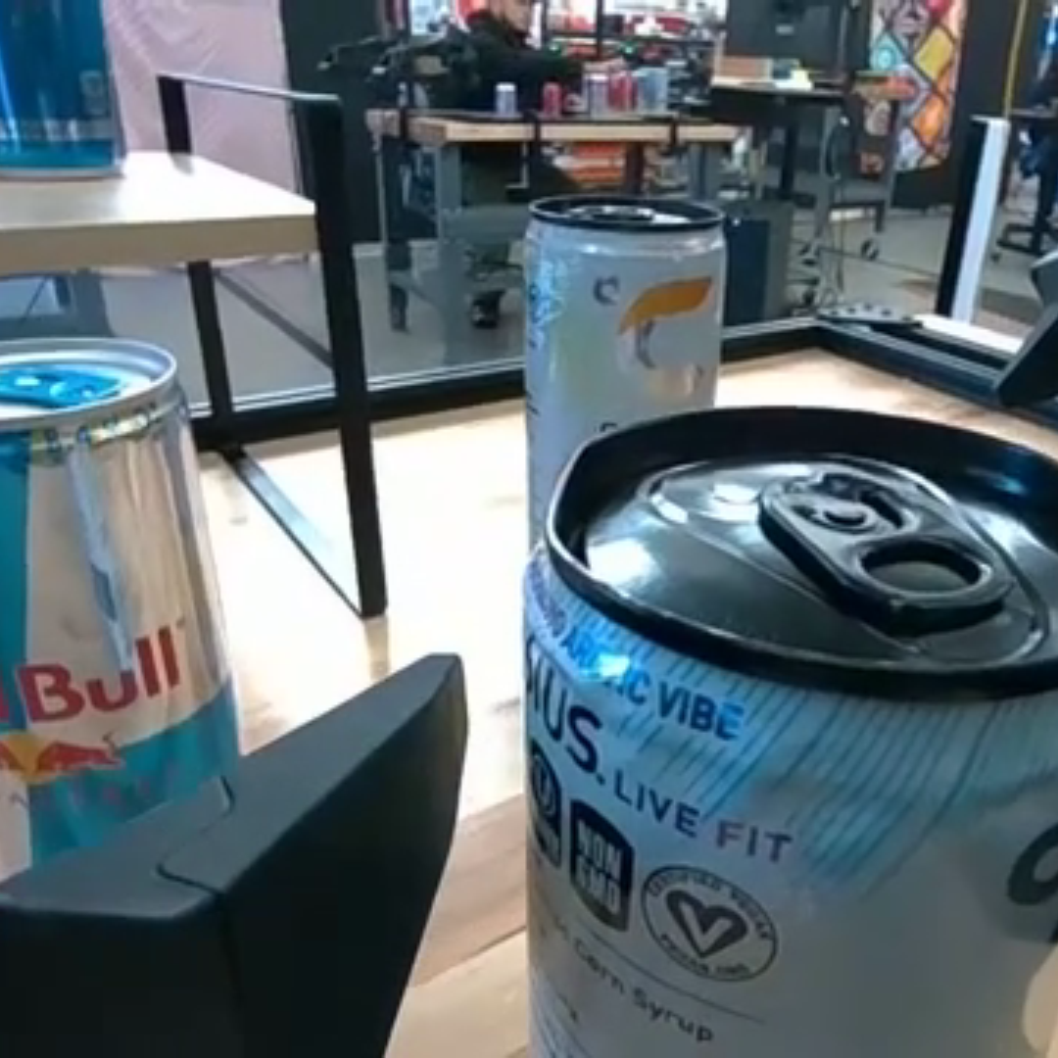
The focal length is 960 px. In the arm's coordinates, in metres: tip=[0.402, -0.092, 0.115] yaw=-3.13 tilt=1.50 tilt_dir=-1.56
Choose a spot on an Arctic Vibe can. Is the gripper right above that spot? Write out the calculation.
Arctic Vibe can: at (844, 768)
Where the gripper would land: (760, 703)
Error right in the picture ≈ 0.001 m
Error up in the picture ≈ -0.038 m
Picture right, in the arm's axes = (cos(yaw), sin(yaw)) = (cos(-3.13), sin(-3.13)) = (-1.000, -0.012)
Picture up, in the arm's axes = (-sin(yaw), cos(yaw)) = (0.012, -1.000)
Move = error right × picture right + error up × picture up = 0.001 × (-1.000, -0.012) + (-0.038) × (0.012, -1.000) = (-0.001, 0.038) m
Target = tip + move = (0.402, -0.092) + (-0.001, 0.038) = (0.401, -0.054) m
Length of the move = √((-0.001)² + 0.038²) = 0.038 m
Lined up (within 0.02 m)? 0.038 ≥ 0.02, so no
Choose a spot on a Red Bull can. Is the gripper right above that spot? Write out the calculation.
Red Bull can: at (51, 589)
Where the gripper would land: (760, 703)
Error right in the picture ≈ -0.121 m
Error up in the picture ≈ 0.059 m
Picture right, in the arm's axes = (cos(yaw), sin(yaw)) = (cos(-3.13), sin(-3.13)) = (-1.000, -0.012)
Picture up, in the arm's axes = (-sin(yaw), cos(yaw)) = (0.012, -1.000)
Move = error right × picture right + error up × picture up = -0.121 × (-1.000, -0.012) + 0.059 × (0.012, -1.000) = (0.122, -0.058) m
Target = tip + move = (0.402, -0.092) + (0.122, -0.058) = (0.524, -0.150) m
Length of the move = √(0.122² + (-0.058)²) = 0.135 m
Lined up (within 0.02 m)? 0.135 ≥ 0.02, so no
